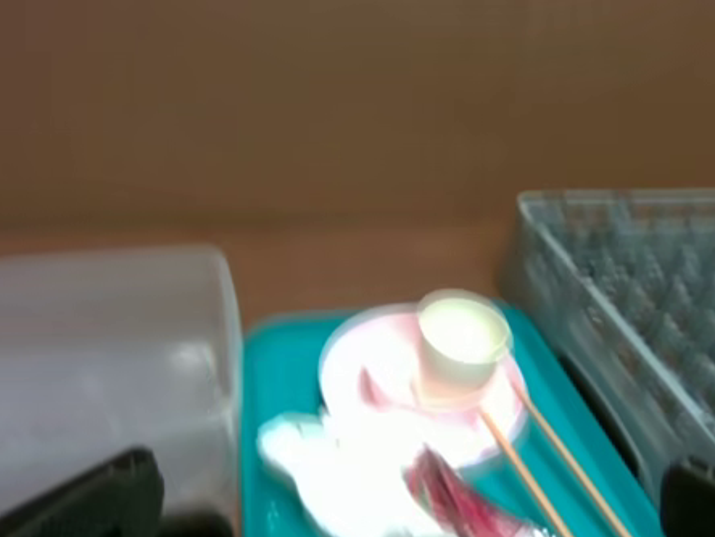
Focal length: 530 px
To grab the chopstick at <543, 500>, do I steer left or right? right
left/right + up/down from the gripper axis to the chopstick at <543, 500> right 98 millimetres; down 241 millimetres
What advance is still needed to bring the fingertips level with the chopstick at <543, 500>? 212 millimetres
